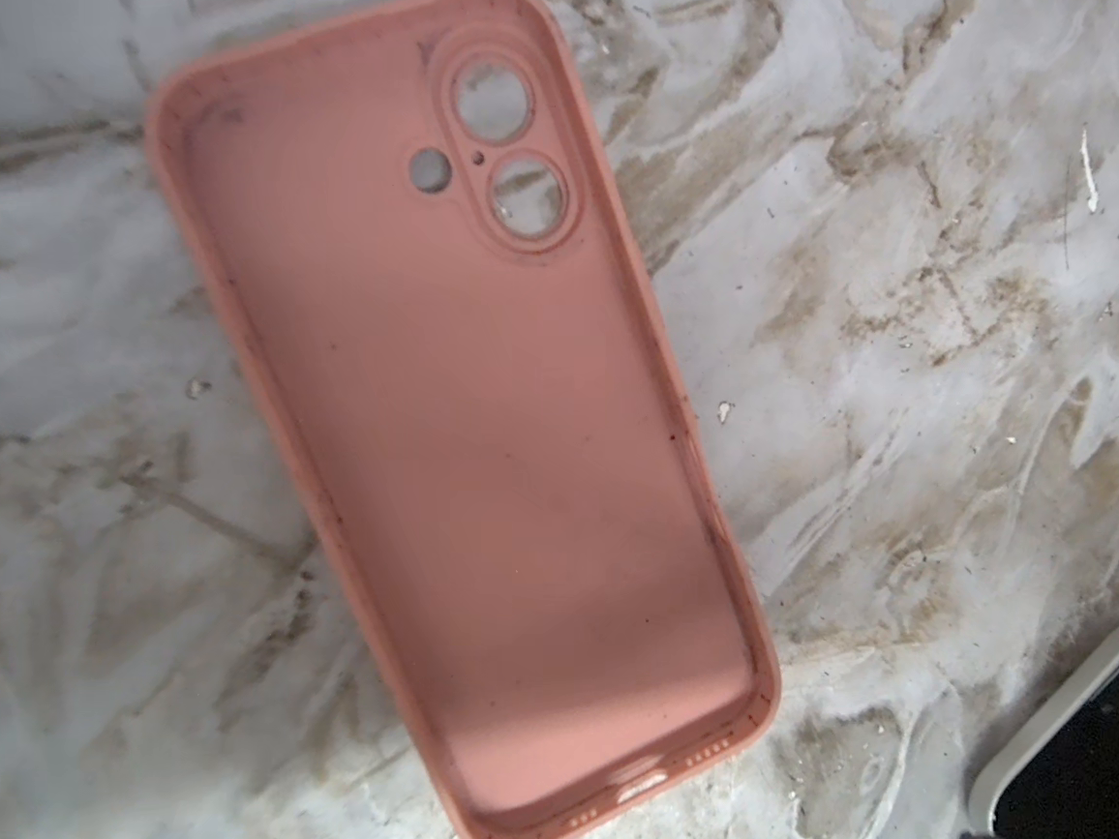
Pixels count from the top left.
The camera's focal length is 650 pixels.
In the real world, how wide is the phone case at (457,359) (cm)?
Around 7.9 cm across.
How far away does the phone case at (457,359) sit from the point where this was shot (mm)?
The camera is 132 mm from the phone case at (457,359).
